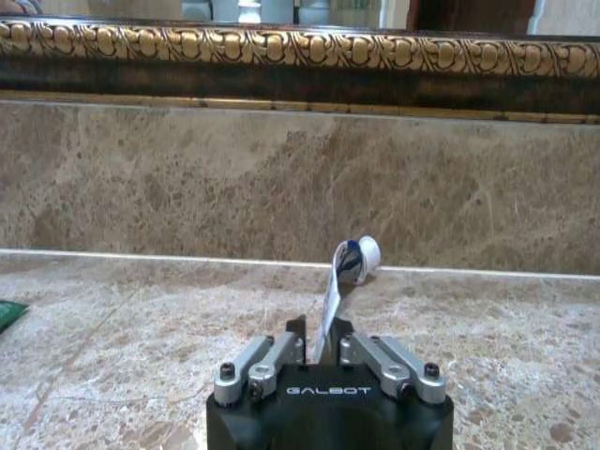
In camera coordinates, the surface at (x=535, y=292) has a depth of thirty-one centimetres.
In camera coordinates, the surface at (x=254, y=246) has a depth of thirty-three centimetres.
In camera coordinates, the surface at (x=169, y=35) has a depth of twenty-eight centimetres.
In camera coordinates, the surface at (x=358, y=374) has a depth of fourteen centimetres.
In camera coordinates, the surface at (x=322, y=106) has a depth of thirty centimetres.
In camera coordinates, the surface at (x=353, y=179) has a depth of thirty-two centimetres.
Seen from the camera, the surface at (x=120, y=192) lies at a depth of thirty-two centimetres.
